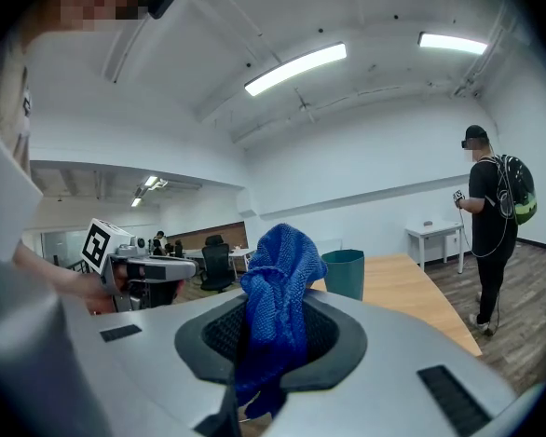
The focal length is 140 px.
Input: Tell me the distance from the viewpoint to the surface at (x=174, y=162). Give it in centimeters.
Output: 179.7 cm.
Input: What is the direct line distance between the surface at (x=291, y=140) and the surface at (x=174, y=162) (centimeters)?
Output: 231.4 cm.
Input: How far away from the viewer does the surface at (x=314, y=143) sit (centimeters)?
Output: 261.8 cm.
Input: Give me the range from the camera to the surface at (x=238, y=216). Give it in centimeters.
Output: 370.4 cm.
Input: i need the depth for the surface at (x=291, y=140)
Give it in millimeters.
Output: 2843 mm.
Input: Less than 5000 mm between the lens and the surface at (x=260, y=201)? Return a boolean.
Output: True
